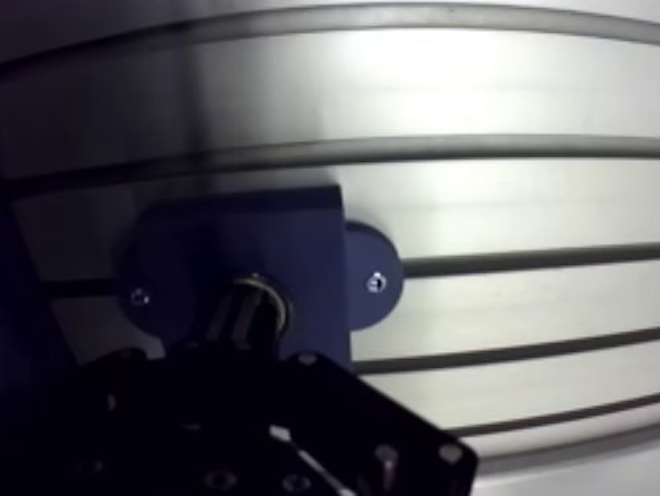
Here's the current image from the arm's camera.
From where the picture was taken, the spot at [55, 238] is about 19.6cm away.
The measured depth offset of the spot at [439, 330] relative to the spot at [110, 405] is 10.3cm.
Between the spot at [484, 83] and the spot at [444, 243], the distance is 6.6cm.
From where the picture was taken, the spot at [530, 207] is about 19.4cm away.
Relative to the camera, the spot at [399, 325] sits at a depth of 21.7cm.
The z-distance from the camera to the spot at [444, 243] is 20.0cm.
